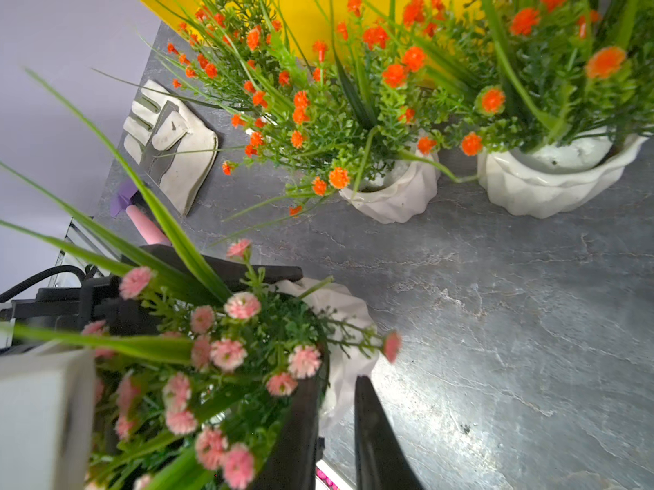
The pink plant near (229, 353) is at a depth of 9.2 cm.
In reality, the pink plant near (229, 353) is 1.2 cm wide.
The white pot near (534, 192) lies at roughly 18.1 cm from the camera.
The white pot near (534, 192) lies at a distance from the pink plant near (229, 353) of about 20.0 cm.
